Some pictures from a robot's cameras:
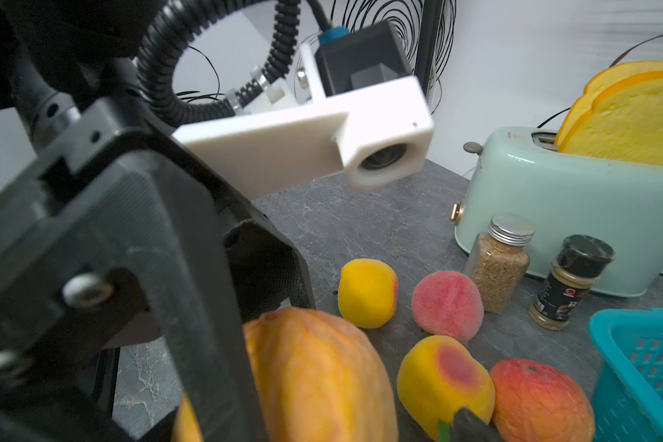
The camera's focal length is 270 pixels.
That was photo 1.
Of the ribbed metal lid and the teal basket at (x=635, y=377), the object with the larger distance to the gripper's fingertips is the ribbed metal lid.
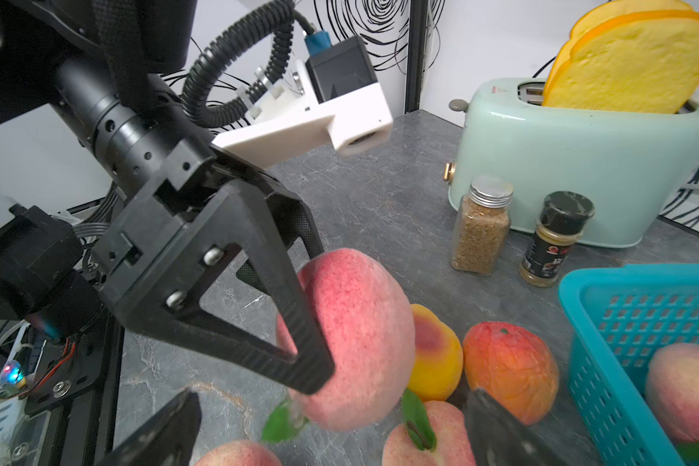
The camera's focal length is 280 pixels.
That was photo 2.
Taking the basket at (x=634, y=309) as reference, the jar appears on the left side in the photo.
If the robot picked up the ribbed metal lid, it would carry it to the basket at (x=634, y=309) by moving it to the right in the frame.
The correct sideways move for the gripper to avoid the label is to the left.
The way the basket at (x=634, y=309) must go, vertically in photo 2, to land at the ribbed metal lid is up.
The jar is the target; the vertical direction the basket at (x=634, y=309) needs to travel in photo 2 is up.
